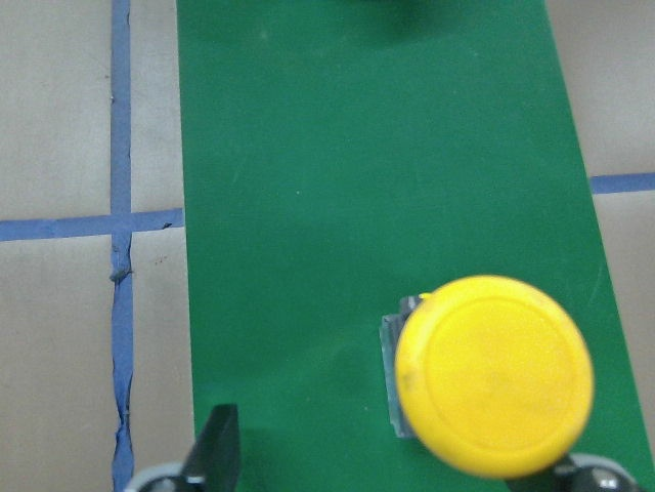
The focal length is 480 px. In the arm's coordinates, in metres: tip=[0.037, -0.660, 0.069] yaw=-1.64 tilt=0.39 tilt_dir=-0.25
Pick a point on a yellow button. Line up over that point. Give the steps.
Yellow button: at (494, 374)
Spot straight below the gripper: (364, 417)
Error right in the image ≈ 0.024 m
Error up in the image ≈ 0.013 m
Image right, in the arm's axes = (cos(yaw), sin(yaw)) = (cos(-1.64), sin(-1.64)) = (-0.069, -0.998)
Image up, in the arm's axes = (-sin(yaw), cos(yaw)) = (0.998, -0.069)
Move = error right · image right + error up · image up = 0.024 · (-0.069, -0.998) + 0.013 · (0.998, -0.069) = (0.011, -0.025) m
Goal = tip + move = (0.037, -0.660) + (0.011, -0.025) = (0.048, -0.685) m
Length of the move = √(0.011² + (-0.025)²) = 0.027 m
Lined up already (within 0.02 m)? 0.027 ≥ 0.02, so no
